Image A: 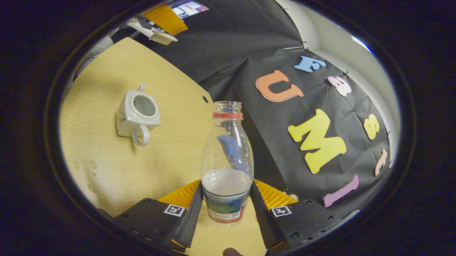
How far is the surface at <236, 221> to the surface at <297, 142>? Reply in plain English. The actual distance between the surface at <236, 221> and the surface at <297, 142> is close to 25.2 inches.
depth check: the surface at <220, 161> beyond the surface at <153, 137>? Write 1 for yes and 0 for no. 0
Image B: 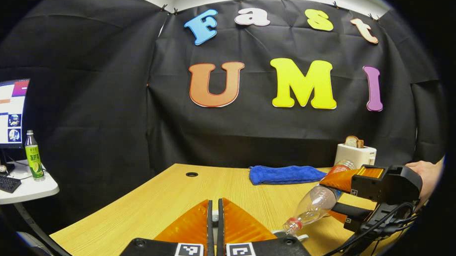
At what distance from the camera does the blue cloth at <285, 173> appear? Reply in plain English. The distance from the camera to the blue cloth at <285, 173> is 22.6 inches.
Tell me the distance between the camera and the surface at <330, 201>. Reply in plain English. From the lens, the surface at <330, 201> is about 6.7 inches away.
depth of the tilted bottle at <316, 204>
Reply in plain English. The camera is separated from the tilted bottle at <316, 204> by 6.8 inches.
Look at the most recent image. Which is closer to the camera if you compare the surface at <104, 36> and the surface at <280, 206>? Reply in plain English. Between the surface at <280, 206> and the surface at <104, 36>, the nearer to the camera turns out to be the surface at <280, 206>.
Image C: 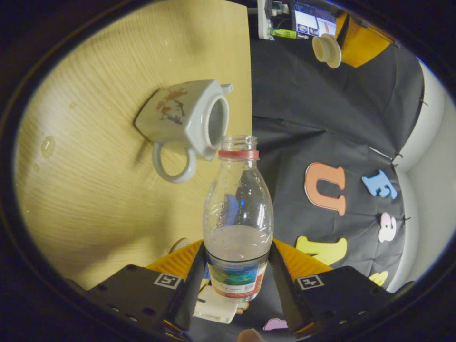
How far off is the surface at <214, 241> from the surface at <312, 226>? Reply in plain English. Taking depth into account, the surface at <312, 226> and the surface at <214, 241> are 27.2 inches apart.
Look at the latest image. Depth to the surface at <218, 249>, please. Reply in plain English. The camera is separated from the surface at <218, 249> by 4.3 inches.
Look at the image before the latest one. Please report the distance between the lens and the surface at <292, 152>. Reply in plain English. The picture puts the surface at <292, 152> at a depth of 27.0 inches.
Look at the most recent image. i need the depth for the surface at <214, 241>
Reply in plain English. The range from the camera to the surface at <214, 241> is 4.3 inches.
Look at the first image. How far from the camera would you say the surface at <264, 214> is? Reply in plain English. Along the camera's viewing axis, the surface at <264, 214> is 3.0 inches out.
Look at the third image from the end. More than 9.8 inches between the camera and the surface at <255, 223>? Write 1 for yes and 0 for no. 1
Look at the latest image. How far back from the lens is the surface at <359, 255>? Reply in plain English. Along the camera's viewing axis, the surface at <359, 255> is 18.5 inches out.
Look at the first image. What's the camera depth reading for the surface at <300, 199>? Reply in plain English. Measured from the camera, the surface at <300, 199> is 18.9 inches away.
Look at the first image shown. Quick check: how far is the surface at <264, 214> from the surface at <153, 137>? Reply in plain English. The surface at <153, 137> lies at a distance from the surface at <264, 214> of about 9.0 inches.
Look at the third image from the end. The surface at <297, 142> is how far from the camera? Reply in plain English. The distance from the camera to the surface at <297, 142> is 23.8 inches.
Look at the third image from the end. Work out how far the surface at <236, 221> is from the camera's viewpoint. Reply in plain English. The surface at <236, 221> has a depth from the camera of 5.1 inches.
